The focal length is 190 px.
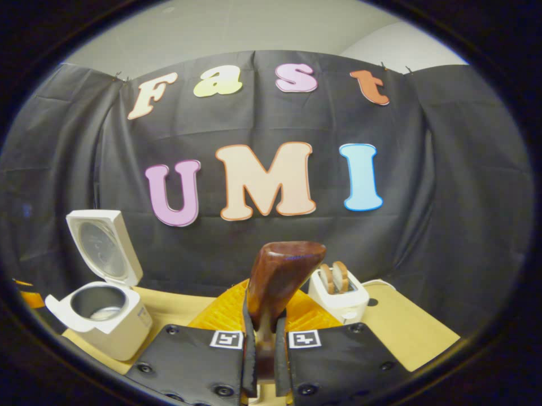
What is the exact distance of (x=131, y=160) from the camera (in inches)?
24.49

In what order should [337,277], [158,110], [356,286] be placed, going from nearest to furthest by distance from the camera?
1. [356,286]
2. [337,277]
3. [158,110]

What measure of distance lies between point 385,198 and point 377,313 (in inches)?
20.23

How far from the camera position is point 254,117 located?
0.640 metres

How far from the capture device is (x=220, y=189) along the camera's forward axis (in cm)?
65.6

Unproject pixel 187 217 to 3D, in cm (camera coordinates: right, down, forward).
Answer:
(-33.5, 6.5, 66.9)

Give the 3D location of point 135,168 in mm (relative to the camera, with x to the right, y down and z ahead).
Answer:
(-603, -179, 622)

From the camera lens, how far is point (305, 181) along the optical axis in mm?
655

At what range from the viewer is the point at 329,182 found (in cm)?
65.5

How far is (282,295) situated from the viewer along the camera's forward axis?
0.247 ft

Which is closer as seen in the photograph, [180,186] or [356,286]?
[356,286]

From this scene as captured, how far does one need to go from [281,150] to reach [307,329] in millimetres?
650

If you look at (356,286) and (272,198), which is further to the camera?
(272,198)

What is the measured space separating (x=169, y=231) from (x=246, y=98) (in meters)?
0.720

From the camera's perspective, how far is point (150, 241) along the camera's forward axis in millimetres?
670

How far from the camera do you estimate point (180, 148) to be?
0.645 metres

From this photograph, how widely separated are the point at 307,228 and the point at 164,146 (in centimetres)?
71.0

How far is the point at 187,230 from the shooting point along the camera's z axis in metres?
0.670

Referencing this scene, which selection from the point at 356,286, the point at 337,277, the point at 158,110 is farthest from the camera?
the point at 158,110

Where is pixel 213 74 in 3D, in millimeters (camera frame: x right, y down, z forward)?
(-265, -705, 619)

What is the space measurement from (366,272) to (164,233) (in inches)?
35.70

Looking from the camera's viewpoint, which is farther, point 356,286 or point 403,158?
point 403,158

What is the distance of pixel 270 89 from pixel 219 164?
1.426 feet
